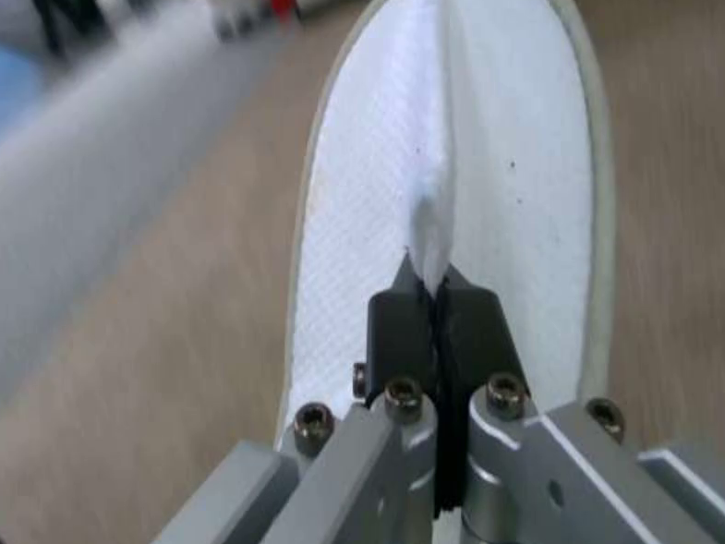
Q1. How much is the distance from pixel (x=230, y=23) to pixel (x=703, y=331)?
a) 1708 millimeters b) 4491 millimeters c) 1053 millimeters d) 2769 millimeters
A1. a

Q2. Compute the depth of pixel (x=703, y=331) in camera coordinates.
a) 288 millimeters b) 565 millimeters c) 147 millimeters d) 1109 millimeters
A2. a

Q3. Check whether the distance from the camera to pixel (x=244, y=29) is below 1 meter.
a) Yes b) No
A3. b

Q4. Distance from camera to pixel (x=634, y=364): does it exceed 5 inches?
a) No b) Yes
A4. b

